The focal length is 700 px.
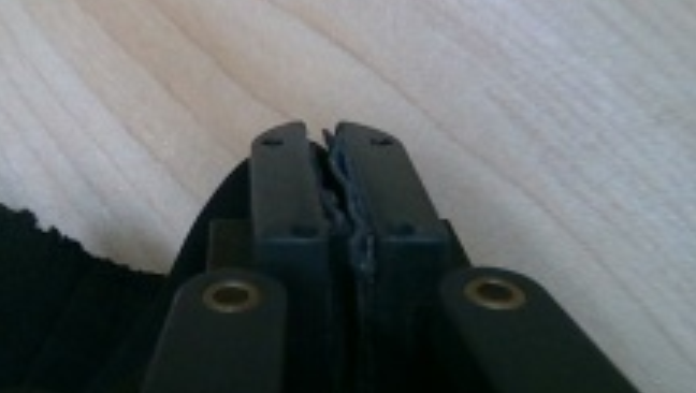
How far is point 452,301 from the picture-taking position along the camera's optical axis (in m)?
0.072

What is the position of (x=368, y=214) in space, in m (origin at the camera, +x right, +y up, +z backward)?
(0.002, -0.002, -0.081)

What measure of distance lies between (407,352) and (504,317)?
0.58 inches

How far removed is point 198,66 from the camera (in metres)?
0.130

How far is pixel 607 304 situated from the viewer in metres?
0.122

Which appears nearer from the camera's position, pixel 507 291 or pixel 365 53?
pixel 507 291

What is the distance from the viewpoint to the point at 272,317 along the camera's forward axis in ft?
0.220

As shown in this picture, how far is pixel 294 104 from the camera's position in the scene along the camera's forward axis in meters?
0.128

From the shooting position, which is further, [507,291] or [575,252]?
[575,252]

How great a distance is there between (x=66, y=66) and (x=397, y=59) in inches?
2.53

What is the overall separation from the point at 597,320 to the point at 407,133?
43 millimetres

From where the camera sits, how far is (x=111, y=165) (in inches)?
5.01

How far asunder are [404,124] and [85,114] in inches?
2.37

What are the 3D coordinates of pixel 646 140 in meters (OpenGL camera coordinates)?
(0.050, 0.010, -0.126)

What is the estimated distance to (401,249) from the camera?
0.077 m

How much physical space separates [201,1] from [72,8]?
27mm

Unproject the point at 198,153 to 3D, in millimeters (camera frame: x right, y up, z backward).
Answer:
(-28, 8, -127)

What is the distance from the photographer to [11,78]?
0.428 ft

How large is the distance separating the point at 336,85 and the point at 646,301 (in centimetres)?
6.3

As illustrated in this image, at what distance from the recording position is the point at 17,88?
0.427 feet
